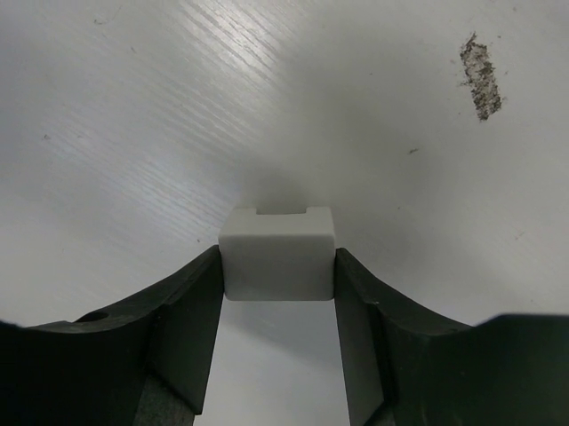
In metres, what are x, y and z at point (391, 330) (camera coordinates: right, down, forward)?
(0.018, 0.022, 0.064)

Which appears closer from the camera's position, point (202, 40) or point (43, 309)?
point (202, 40)

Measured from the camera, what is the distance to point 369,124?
14.0cm

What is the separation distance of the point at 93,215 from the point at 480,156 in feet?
0.562

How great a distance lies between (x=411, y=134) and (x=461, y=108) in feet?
0.070

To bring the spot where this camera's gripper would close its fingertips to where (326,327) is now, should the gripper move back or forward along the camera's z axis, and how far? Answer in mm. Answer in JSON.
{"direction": "forward", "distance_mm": 29}

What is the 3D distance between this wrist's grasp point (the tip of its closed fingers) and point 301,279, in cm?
1.6

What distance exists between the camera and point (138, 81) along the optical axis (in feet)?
0.448

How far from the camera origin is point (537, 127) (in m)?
0.139

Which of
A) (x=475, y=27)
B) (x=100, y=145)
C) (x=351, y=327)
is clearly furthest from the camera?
(x=100, y=145)

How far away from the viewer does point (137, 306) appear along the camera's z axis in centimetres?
8.3

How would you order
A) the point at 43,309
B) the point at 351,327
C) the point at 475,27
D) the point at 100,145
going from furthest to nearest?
the point at 43,309 > the point at 100,145 > the point at 475,27 > the point at 351,327

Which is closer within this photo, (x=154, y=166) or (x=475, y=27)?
(x=475, y=27)

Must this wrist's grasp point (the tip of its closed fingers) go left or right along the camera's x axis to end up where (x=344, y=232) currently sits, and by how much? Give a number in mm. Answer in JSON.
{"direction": "right", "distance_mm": 29}

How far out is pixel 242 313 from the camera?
0.176 meters

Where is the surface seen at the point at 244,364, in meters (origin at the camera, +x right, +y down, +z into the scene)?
(-0.026, 0.084, 0.189)

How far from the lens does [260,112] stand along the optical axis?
0.458ft

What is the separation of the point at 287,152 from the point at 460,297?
0.362 ft

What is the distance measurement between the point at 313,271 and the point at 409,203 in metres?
0.053

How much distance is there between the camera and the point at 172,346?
8.1cm

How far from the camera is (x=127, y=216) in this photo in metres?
0.158

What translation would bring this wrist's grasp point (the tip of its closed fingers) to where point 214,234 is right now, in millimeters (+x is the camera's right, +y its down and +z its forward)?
(-30, -8, 11)

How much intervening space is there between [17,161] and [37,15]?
61 mm

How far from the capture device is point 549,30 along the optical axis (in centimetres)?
12.6

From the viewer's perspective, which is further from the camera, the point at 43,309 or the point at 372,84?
the point at 43,309

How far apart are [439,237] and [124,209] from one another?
0.471 feet

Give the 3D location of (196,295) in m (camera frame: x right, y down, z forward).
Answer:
(-0.028, 0.024, 0.101)
